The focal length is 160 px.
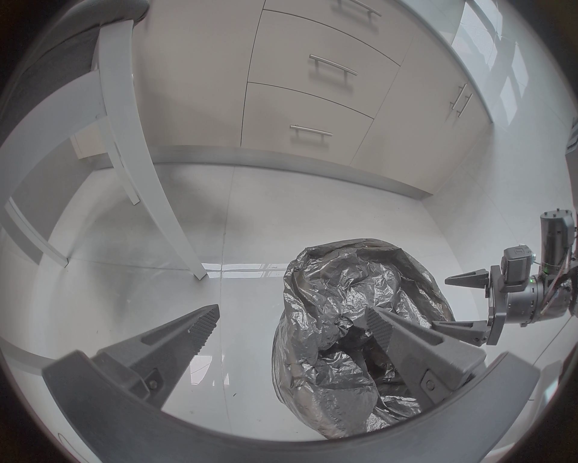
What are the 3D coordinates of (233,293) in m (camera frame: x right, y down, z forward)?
(-0.128, 0.142, 0.337)

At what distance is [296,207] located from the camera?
0.554 meters

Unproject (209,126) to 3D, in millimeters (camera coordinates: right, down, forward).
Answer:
(-264, -349, 422)

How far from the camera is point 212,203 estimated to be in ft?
1.557

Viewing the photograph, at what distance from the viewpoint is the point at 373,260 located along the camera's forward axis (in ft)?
0.534

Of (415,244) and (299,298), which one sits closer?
(299,298)

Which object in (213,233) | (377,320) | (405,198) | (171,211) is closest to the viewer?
(377,320)

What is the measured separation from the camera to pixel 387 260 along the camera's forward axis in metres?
0.173

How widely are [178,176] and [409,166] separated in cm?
105.9

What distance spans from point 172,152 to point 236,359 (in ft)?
2.454

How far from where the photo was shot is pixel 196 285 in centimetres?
32.3

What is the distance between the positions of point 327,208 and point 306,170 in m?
0.231

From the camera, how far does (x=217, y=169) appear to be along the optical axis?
1.915 feet

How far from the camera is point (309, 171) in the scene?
0.709m

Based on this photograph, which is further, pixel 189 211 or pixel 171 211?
pixel 189 211

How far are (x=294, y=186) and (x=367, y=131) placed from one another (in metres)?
0.367

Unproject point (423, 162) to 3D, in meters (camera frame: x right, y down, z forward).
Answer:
(0.711, -0.363, 0.619)

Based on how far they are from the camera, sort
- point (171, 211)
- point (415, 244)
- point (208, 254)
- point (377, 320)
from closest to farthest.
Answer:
point (377, 320)
point (171, 211)
point (208, 254)
point (415, 244)

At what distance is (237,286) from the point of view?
1.144 ft

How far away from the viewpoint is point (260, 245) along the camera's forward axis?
431 mm

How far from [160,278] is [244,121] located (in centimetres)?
51.9

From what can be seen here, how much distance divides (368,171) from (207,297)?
2.590 ft
